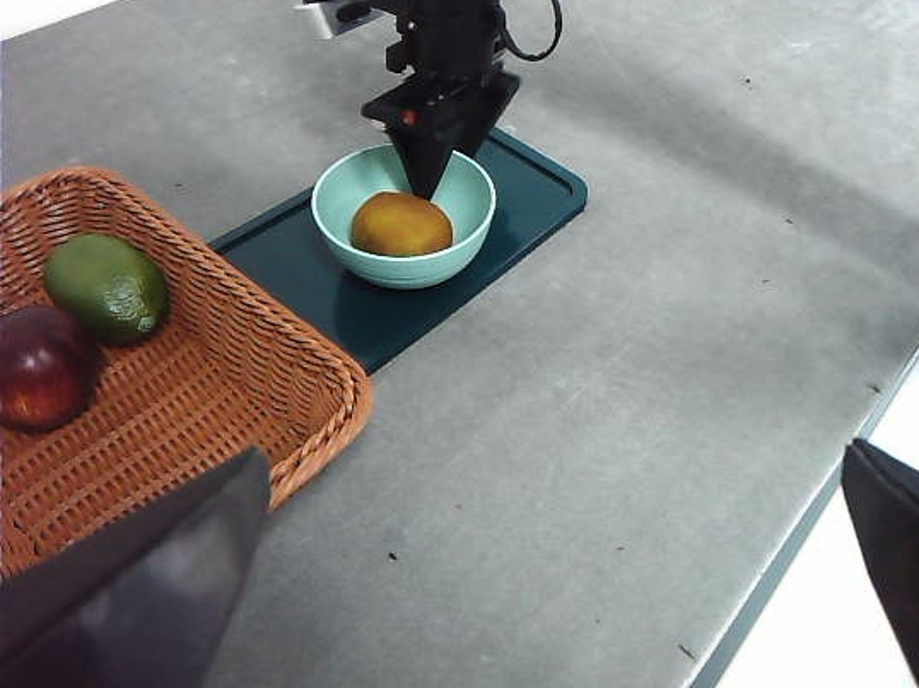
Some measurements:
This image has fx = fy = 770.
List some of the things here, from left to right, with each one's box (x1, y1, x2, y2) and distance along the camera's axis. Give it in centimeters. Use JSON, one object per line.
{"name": "brown wicker basket", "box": [0, 167, 371, 577], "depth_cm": 46.8}
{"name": "dark red apple", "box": [0, 306, 101, 432], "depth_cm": 41.0}
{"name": "green avocado", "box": [44, 234, 169, 347], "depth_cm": 44.7}
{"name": "dark teal tray", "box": [212, 130, 588, 372], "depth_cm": 55.6}
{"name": "mint green bowl", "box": [311, 143, 495, 289], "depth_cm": 55.2}
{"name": "orange-brown fruit", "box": [350, 191, 453, 256], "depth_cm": 51.2}

